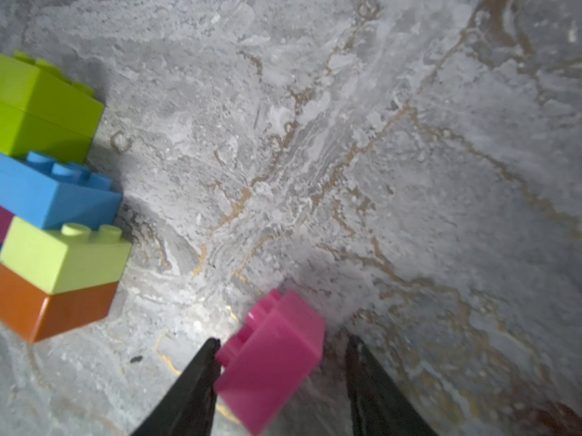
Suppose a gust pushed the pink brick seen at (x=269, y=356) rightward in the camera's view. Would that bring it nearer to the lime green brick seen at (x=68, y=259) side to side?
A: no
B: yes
A
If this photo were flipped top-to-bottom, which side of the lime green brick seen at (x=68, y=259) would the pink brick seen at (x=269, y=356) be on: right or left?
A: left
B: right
B
